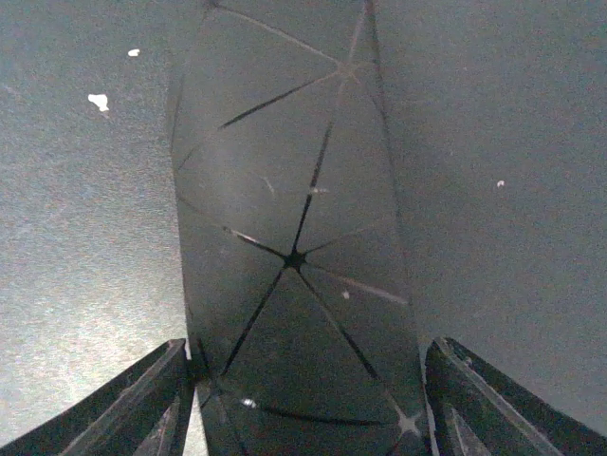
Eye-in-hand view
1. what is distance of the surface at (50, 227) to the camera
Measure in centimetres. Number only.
11.4
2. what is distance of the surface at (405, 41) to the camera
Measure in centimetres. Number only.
10.9
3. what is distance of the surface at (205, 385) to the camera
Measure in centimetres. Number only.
8.8
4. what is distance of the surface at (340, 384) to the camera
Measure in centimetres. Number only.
8.2
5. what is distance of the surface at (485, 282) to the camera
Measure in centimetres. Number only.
11.0
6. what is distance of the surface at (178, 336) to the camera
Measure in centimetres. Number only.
11.4
